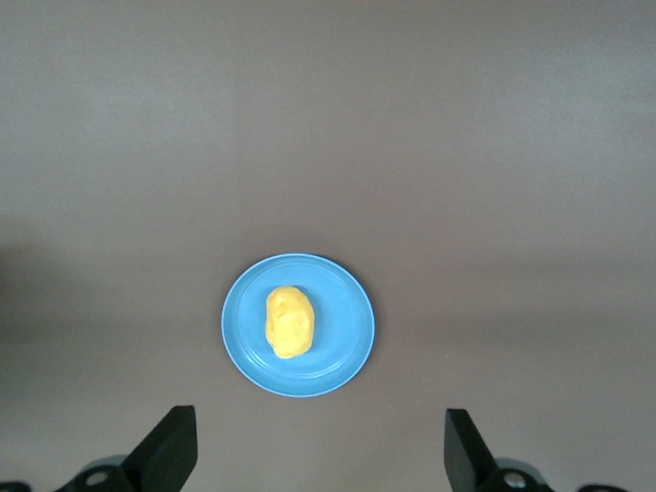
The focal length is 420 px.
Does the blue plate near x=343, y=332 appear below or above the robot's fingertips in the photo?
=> above
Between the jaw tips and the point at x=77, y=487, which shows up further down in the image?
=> the point at x=77, y=487
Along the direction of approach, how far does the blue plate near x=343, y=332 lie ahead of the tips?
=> roughly 38.9 cm
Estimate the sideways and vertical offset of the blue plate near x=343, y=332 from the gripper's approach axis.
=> right by 0.3 cm, down by 7.6 cm
